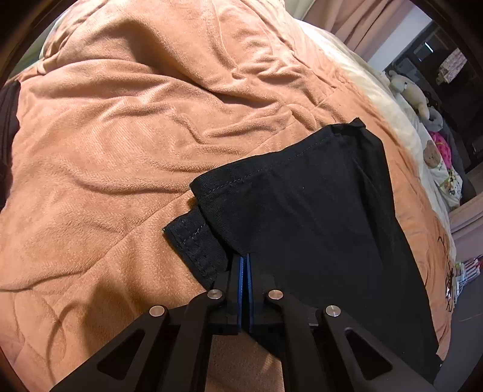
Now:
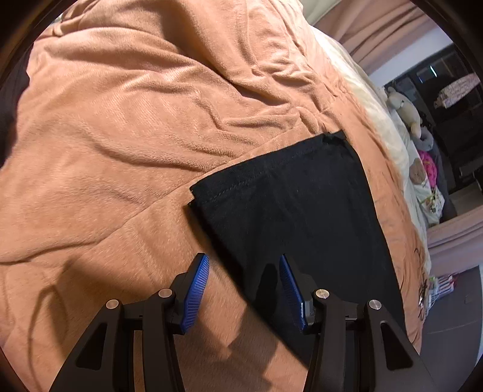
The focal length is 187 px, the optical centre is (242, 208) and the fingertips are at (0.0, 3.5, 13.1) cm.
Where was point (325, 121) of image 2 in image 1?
[323, 115]
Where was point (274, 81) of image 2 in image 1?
[260, 82]
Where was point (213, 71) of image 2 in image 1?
[189, 83]
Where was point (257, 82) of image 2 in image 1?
[238, 86]
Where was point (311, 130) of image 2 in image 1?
[309, 126]
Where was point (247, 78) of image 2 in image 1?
[228, 84]
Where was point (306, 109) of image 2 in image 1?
[300, 105]
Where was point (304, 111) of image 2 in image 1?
[298, 108]
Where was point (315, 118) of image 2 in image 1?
[311, 114]
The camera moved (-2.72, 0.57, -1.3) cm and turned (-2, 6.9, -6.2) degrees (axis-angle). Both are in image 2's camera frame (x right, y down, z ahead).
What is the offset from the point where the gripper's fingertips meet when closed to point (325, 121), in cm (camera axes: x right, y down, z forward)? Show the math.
Match in image 1: (323, 115)
Lens distortion: large, but it has little effect on this depth
With the camera's turn undone = (323, 115) rotated by (2, -6.9, 6.2) degrees = (308, 119)
Shift in x = 308 − 325 = -17 px
Pixels from centre = 308 − 242 = 66 px
Depth = (focal length × move right − pixels from centre × move ahead) / shift = (187 × (-2.72) − 66 × (-1.3)) / (-17) = (-508.64 − (-85.8)) / (-17) = -422.84 / (-17) = 24.9 cm
Right of the camera ≈ 13.1 cm
Down from the camera ≈ -13.7 cm
From the fingertips = (right, down, depth) − fingertips = (13.1, -13.7, 24.9) − (0.0, 3.5, 13.1) = (13.1, -17.2, 11.8) cm
Between the fingers? no
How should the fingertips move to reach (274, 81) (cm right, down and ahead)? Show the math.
Match in image 1: (260, 82)
Lens distortion: large, but it has little effect on this depth
With the camera's turn undone = (260, 82) rotated by (2, -6.9, 6.2) degrees = (252, 75)
Shift in x = 252 − 274 = -22 px
Pixels from centre = 252 − 242 = 10 px
Depth = (focal length × move right − pixels from centre × move ahead) / shift = (187 × (-2.72) − 10 × (-1.3)) / (-22) = (-508.64 − (-13)) / (-22) = -495.64 / (-22) = 22.5 cm
Right of the camera ≈ 4.7 cm
Down from the camera ≈ -18.8 cm
From the fingertips = (right, down, depth) − fingertips = (4.7, -18.8, 22.5) − (0.0, 3.5, 13.1) = (4.7, -22.3, 9.4) cm
Between the fingers? no
